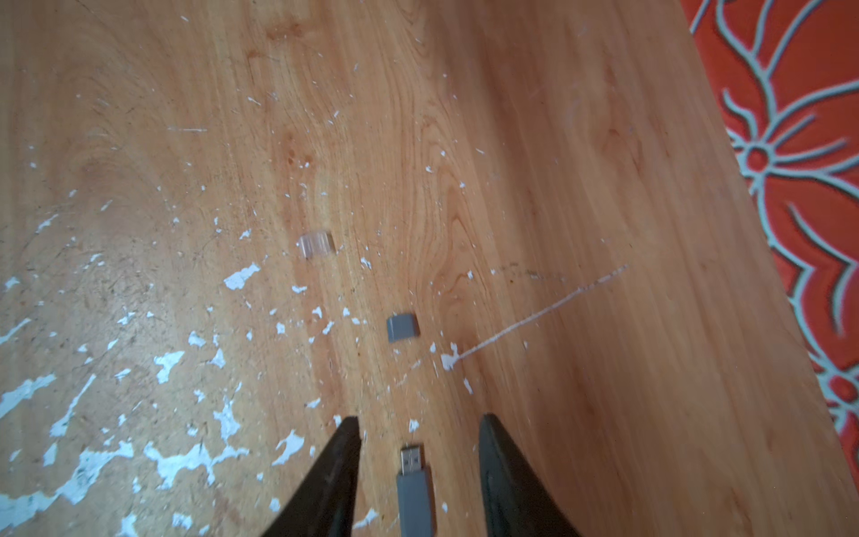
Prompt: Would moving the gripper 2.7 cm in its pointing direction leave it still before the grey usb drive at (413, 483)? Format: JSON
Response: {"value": true}

